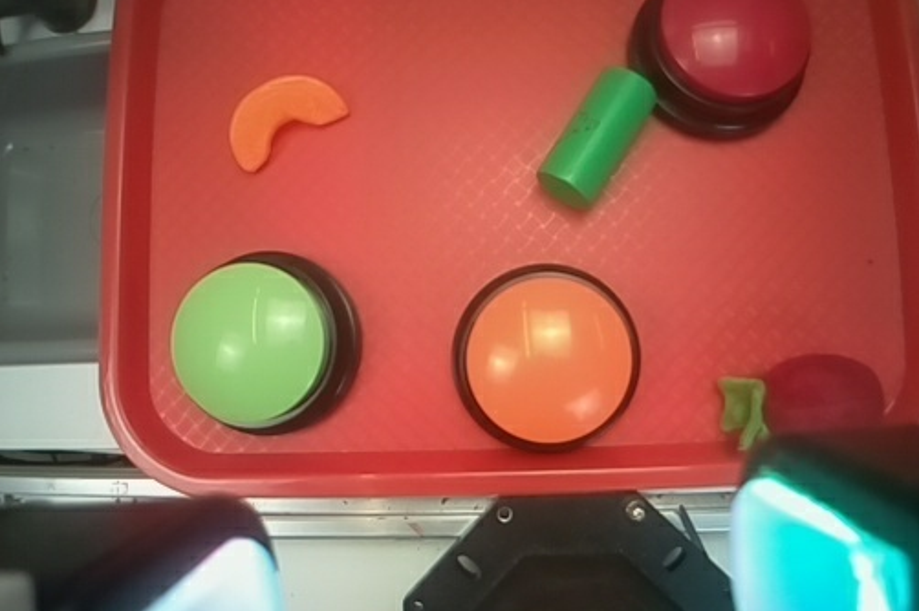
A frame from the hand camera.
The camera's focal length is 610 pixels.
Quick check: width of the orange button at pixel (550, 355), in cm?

8.0

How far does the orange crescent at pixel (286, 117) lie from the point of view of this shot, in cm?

29.8

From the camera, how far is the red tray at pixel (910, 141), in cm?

29.5

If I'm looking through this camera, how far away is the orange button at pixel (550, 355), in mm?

260

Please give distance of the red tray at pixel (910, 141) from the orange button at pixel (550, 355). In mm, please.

217

